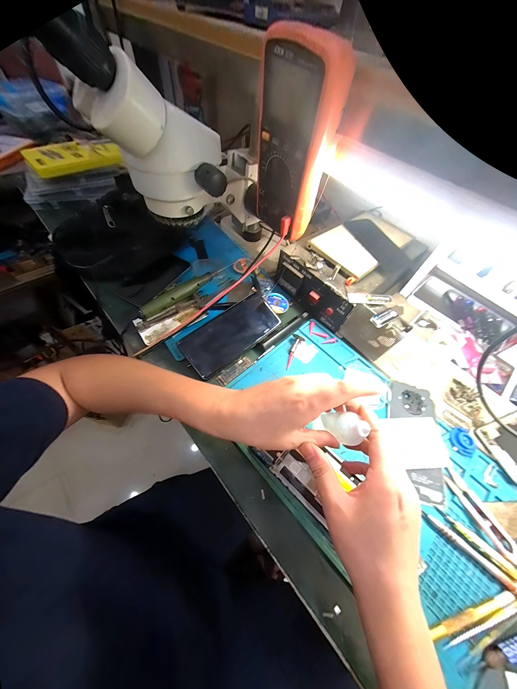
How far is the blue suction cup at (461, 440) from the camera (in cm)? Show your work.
Endpoints: (449, 432), (475, 452)
Real size: about 4.6 cm
Size in the image = sqrt((475 - 449)^2 + (452 - 432)^2) = 33 px
Focal length: about 220 px
Depth = focal length * real size / size in the image = 220 * 4.6 / 33 = 30.7 cm
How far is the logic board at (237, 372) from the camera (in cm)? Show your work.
Endpoints: (218, 382), (250, 358)
Real size: about 6.4 cm
Size in the image = sqrt((250 - 218)^2 + (382 - 358)^2) = 40 px
Depth = focal length * real size / size in the image = 220 * 6.4 / 40 = 35.2 cm
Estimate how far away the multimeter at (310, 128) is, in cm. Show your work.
Endpoints: (306, 23), (291, 242)
Real size: about 26.0 cm
Size in the image = sqrt((306 - 291)^2 + (242 - 23)^2) = 220 px
Depth = focal length * real size / size in the image = 220 * 26.0 / 220 = 26.0 cm
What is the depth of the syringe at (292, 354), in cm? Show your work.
Endpoints: (302, 338), (285, 368)
Real size: about 5.8 cm
Size in the image = sqrt((302 - 285)^2 + (368 - 338)^2) = 34 px
Depth = focal length * real size / size in the image = 220 * 5.8 / 34 = 37.5 cm
